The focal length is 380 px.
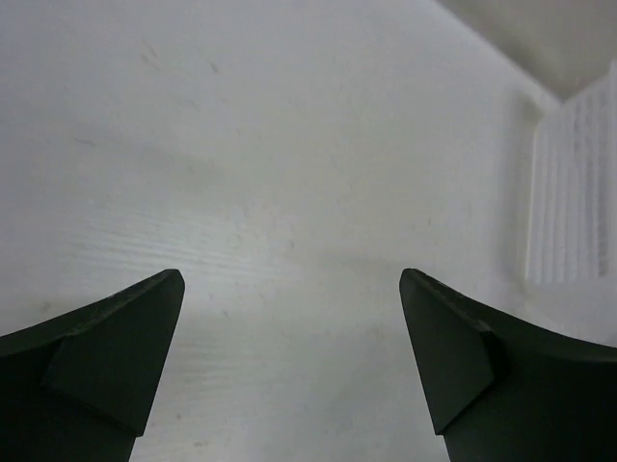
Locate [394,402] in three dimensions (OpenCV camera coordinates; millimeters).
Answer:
(76, 135, 303)

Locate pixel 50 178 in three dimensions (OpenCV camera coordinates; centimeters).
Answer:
(-12.6, -2.9, 18.6)

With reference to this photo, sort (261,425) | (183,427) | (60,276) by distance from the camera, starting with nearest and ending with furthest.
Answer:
(60,276), (183,427), (261,425)

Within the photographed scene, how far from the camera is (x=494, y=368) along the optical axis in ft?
0.256

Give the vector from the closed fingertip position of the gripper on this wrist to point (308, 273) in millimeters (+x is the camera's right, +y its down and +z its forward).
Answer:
(10, 10, 121)

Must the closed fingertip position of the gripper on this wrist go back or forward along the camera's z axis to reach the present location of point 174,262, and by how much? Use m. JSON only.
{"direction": "forward", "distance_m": 0.067}

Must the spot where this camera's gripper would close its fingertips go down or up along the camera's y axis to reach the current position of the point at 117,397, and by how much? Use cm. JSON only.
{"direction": "down", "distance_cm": 2.7}

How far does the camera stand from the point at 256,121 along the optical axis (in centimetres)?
26.2

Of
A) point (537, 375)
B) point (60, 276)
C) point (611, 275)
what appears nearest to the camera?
point (537, 375)

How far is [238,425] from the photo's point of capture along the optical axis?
22.5 cm

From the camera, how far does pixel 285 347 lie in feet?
0.824

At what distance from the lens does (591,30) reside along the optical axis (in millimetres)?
506

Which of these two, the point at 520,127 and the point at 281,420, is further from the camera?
the point at 520,127

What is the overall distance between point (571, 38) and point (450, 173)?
0.332 m

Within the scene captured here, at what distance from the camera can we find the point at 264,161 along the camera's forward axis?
26.2 centimetres

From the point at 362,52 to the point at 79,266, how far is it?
0.289m

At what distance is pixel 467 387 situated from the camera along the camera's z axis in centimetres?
9.1

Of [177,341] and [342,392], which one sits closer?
[177,341]

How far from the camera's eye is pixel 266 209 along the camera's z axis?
0.844 ft

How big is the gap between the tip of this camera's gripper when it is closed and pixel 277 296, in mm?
106

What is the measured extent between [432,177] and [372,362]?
0.630 feet

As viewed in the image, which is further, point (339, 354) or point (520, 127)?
point (520, 127)

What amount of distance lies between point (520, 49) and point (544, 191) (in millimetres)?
224

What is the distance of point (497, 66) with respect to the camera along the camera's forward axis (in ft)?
1.625

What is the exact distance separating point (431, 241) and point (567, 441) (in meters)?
0.310

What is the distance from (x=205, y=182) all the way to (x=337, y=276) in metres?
0.120

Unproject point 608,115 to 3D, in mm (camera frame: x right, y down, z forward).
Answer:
(359, -141, 435)
